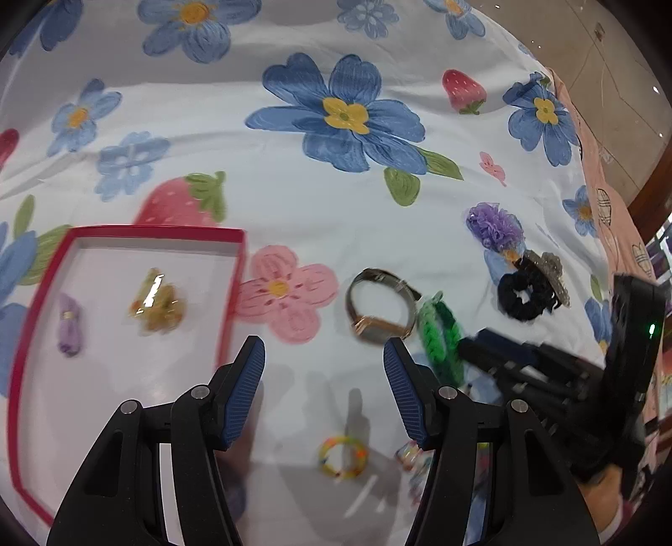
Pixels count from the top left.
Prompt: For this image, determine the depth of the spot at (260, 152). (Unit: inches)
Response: Looks like 10.3 in.

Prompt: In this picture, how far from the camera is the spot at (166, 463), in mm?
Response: Estimated at 114 mm.

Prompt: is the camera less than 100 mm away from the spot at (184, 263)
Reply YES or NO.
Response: NO

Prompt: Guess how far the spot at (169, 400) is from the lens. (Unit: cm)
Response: 13.8 cm, roughly.

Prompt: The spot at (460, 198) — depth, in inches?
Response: It's 12.4 in away.

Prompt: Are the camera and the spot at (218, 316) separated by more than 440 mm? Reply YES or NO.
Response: NO

